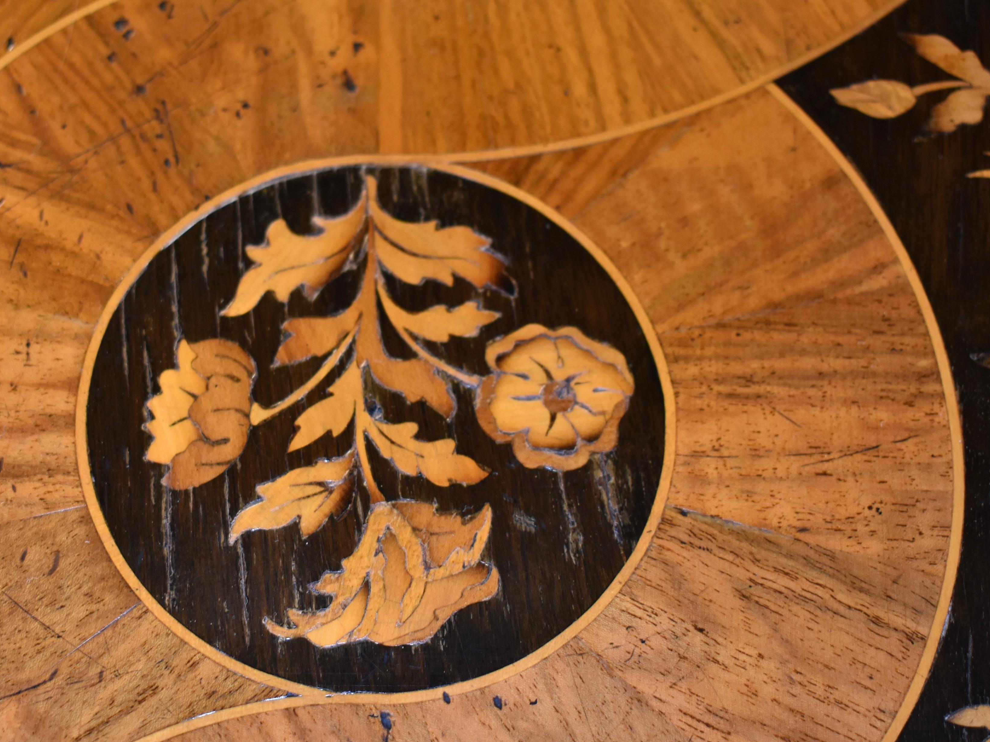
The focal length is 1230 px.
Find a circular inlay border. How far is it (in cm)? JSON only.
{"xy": [386, 695], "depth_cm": 30.0}
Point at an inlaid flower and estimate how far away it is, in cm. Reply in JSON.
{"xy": [401, 579], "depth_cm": 30.7}
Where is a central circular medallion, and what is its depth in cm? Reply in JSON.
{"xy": [372, 426], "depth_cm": 31.6}
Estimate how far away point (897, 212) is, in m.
0.326
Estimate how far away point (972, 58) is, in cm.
33.7
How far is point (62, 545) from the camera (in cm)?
30.6
